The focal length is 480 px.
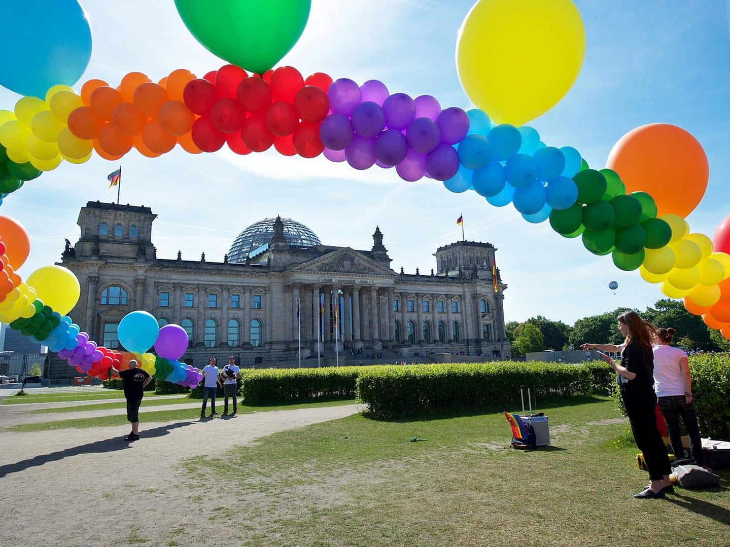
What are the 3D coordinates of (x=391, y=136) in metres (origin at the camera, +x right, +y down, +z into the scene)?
(0.36, -1.85, 6.49)

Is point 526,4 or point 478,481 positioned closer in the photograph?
point 526,4

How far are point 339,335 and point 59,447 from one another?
5263 centimetres

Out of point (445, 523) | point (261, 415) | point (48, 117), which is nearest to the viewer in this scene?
point (445, 523)

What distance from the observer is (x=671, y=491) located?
630cm

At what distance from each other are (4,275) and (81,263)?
1842 inches

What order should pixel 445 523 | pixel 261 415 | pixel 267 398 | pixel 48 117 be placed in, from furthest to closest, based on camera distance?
pixel 267 398 → pixel 261 415 → pixel 48 117 → pixel 445 523

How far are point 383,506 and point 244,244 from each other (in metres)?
73.3

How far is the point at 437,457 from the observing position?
9.42m

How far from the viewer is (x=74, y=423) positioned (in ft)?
55.6

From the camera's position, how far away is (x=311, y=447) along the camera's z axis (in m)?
10.9

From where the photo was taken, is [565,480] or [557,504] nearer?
[557,504]

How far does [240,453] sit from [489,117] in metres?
8.45

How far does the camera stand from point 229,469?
9.01 m

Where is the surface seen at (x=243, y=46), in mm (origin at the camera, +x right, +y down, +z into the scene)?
(-1556, -2899, 6157)

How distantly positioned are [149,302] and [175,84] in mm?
54328

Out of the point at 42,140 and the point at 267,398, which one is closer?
the point at 42,140

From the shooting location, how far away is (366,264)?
67125 millimetres

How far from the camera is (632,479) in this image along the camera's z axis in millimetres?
7106

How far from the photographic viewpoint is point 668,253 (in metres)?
6.59

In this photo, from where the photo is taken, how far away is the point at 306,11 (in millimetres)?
6170

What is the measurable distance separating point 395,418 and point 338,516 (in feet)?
34.9

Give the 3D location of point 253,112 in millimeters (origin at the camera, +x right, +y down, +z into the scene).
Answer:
(-1483, -2147, 6430)
